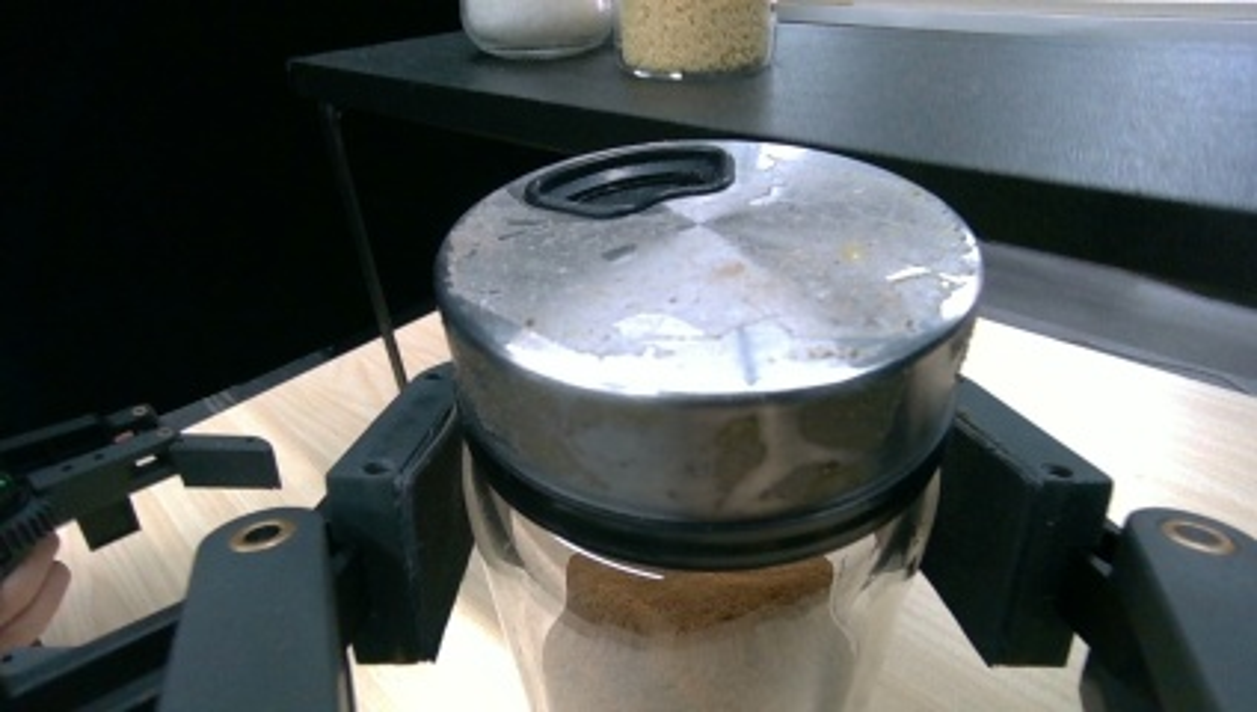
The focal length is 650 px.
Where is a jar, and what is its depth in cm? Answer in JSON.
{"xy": [683, 37], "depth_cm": 21.8}
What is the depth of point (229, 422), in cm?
43.0
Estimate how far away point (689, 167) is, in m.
0.07
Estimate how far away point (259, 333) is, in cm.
118.0
